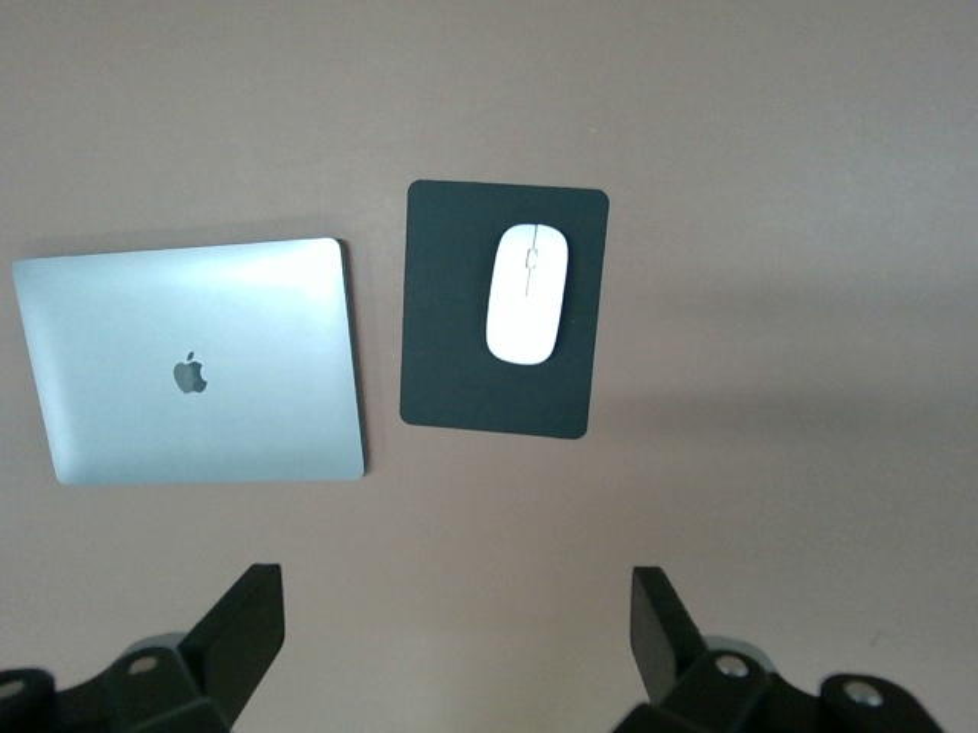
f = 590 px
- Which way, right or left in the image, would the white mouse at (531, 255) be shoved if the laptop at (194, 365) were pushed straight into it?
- right
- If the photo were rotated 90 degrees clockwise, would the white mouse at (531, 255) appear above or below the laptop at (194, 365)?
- below
